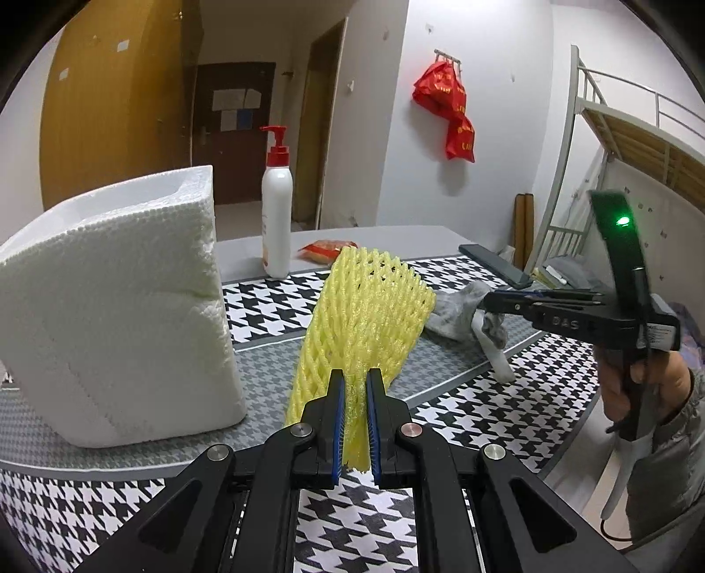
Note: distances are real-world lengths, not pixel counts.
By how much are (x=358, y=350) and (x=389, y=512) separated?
117mm

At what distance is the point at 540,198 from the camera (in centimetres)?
185.1

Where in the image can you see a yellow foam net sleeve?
(366,313)

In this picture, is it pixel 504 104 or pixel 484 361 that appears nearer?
pixel 484 361

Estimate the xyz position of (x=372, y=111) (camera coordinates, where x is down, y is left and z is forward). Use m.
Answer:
(-1.105, -0.100, 1.248)

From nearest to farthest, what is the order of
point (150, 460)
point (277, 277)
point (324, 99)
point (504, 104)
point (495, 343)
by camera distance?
point (150, 460), point (495, 343), point (277, 277), point (504, 104), point (324, 99)

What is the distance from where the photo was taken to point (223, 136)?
2.722 metres

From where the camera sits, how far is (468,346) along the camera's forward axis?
11.30 inches

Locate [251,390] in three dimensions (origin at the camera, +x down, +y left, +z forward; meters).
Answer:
(0.070, 0.086, 0.208)

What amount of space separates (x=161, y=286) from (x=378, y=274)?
110 mm

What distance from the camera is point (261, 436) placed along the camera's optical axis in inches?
6.91

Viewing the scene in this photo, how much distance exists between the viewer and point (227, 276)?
349mm

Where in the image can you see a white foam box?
(115, 309)

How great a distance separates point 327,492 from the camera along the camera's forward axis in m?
0.148

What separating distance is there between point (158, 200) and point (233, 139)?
3.789 meters

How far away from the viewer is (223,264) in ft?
1.235

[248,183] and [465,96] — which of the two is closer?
[465,96]

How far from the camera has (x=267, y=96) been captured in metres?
2.636

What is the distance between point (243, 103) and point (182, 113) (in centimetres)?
109.5
